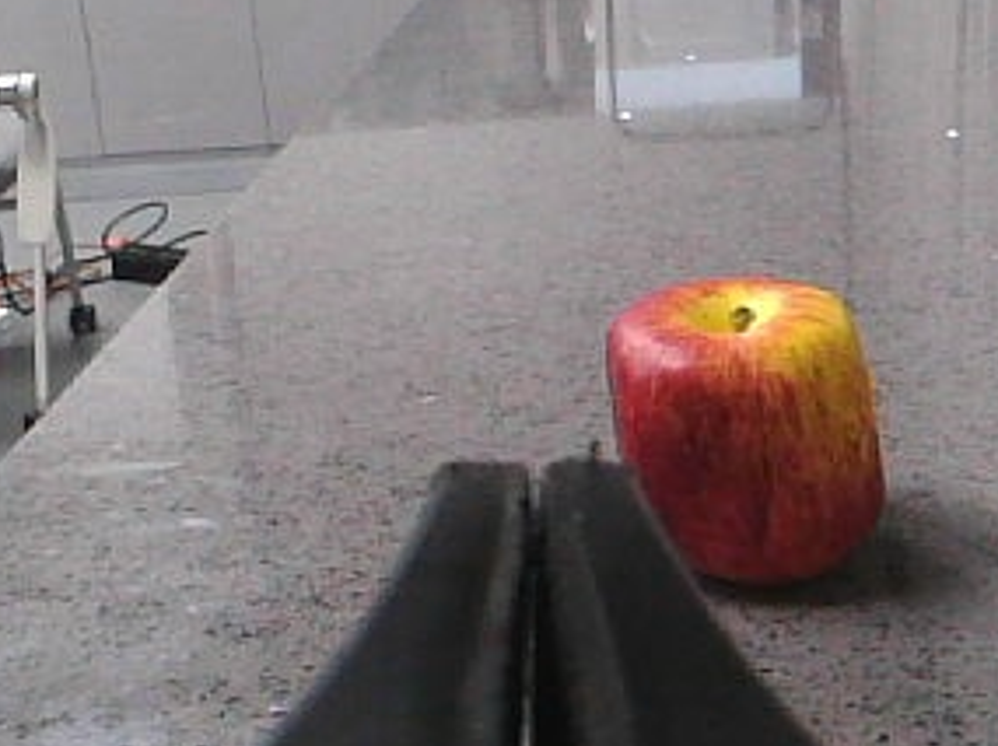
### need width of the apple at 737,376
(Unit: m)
0.059

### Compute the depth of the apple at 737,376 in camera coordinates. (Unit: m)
0.395

